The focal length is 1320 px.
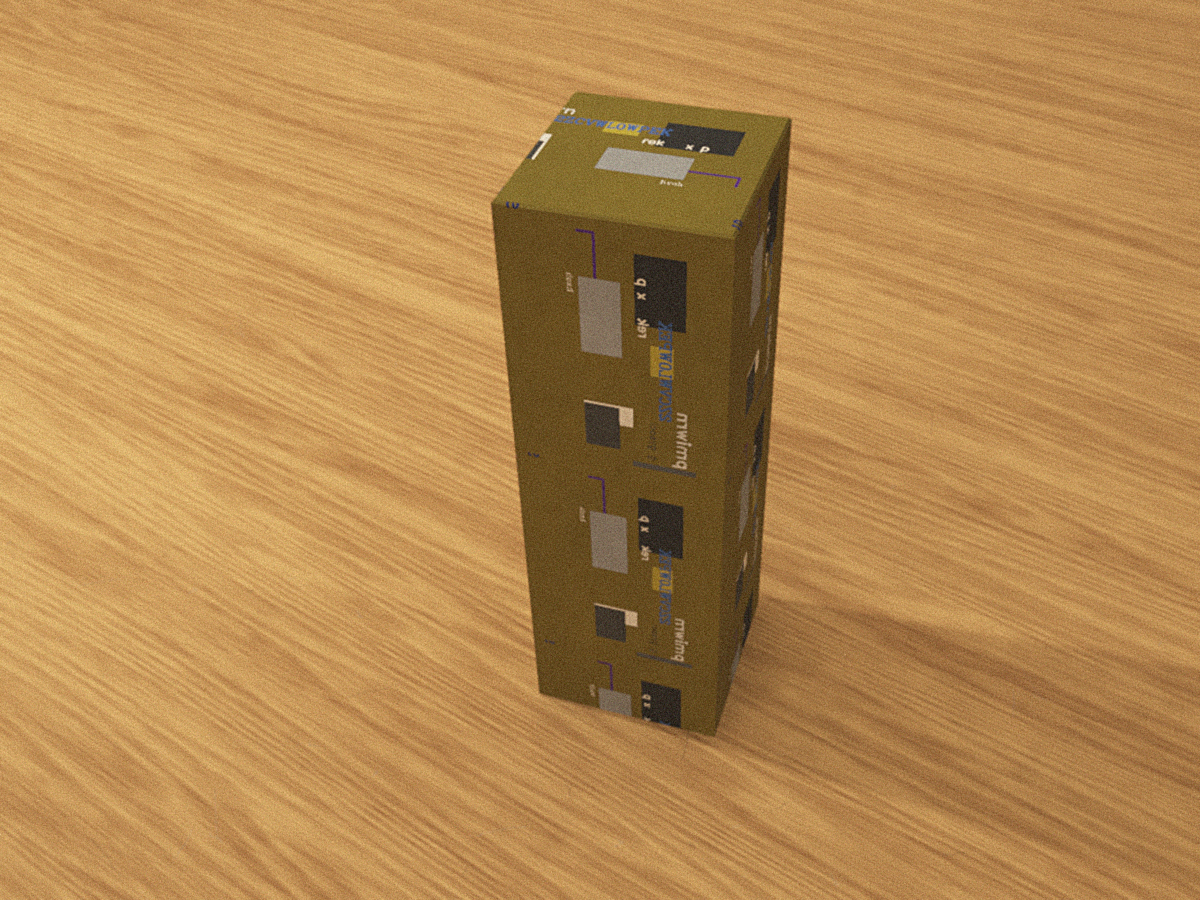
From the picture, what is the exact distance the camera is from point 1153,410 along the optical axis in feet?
1.970

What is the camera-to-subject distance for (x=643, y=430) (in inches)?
15.23

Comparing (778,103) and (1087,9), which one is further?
(1087,9)

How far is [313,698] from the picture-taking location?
1.611ft

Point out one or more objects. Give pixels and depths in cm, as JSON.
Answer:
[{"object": "box", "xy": [643, 393], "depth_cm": 37.8}]

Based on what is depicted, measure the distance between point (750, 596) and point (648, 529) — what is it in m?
0.094

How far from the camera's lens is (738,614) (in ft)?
1.544

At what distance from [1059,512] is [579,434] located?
0.255m

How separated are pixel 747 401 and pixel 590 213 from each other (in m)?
0.087

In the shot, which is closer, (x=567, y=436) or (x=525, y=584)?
(x=567, y=436)

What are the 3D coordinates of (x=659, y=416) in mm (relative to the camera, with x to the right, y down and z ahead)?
(17, -10, 381)

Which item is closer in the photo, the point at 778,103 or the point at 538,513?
the point at 538,513

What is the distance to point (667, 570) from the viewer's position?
0.422 metres

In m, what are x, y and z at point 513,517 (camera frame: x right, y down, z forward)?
(-0.037, 0.029, 0.561)

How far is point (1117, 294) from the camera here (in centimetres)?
67.0

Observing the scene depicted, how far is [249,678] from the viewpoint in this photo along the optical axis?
499 mm

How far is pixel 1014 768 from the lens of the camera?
1.503ft

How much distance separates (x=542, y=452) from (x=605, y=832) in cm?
13.5
